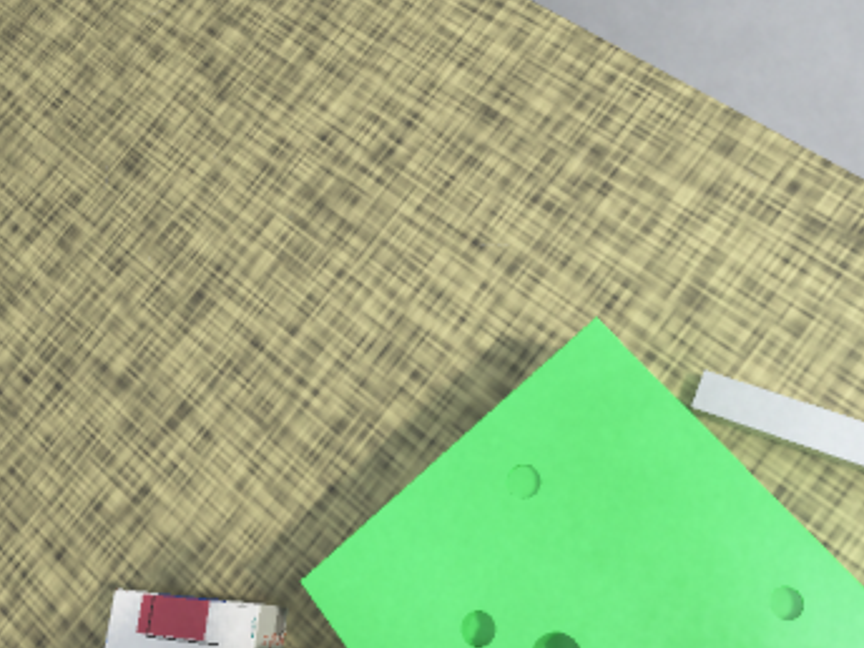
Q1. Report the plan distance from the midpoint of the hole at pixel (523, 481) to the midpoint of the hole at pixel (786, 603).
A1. 9.2 centimeters.

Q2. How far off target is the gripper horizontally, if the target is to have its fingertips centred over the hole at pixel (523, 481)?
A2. 7.0 centimeters.

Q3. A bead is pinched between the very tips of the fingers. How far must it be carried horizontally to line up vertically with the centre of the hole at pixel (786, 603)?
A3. 6.4 centimeters.

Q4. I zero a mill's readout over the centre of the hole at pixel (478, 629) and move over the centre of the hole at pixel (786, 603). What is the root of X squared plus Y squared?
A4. 9.9 centimeters.

